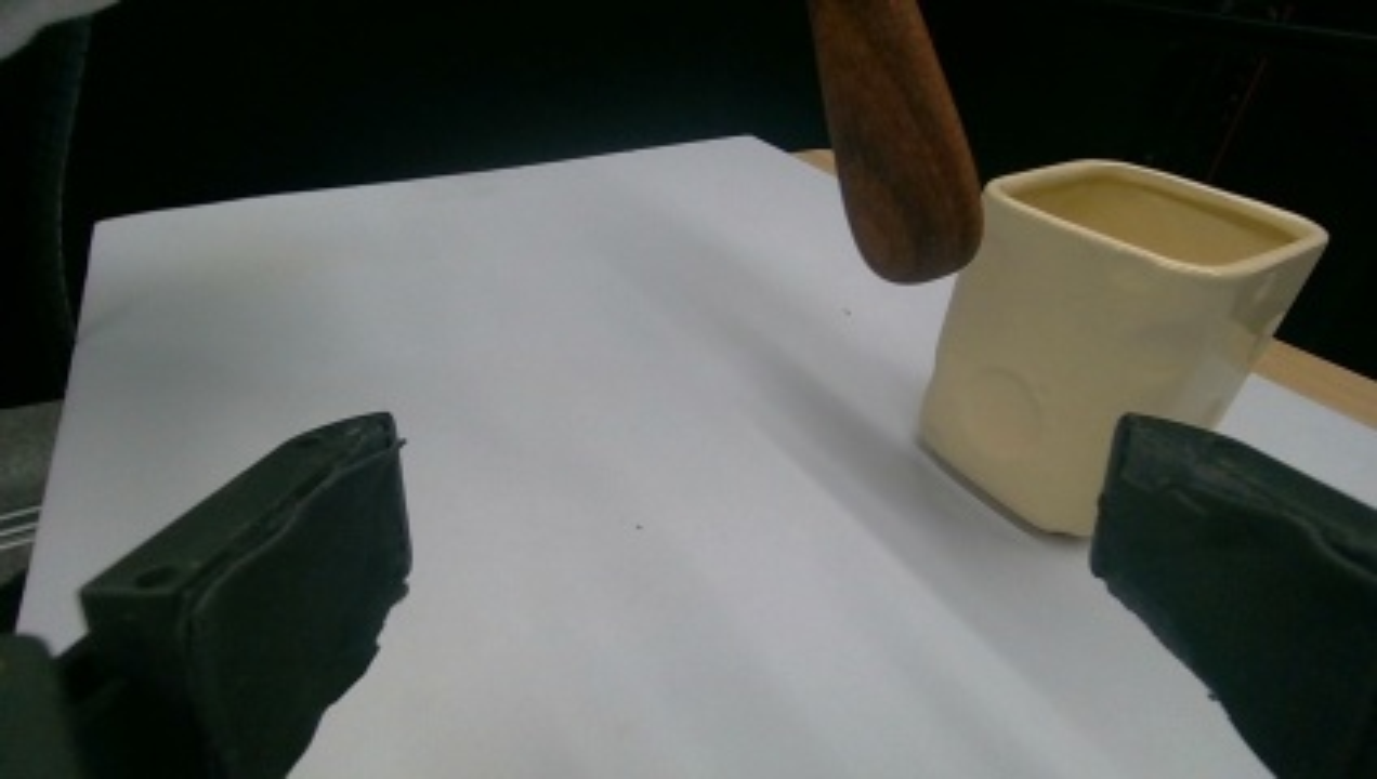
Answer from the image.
> Roughly how long would you say the cup is? Answer in centimeters. Roughly is fine.
Around 13 centimeters long.
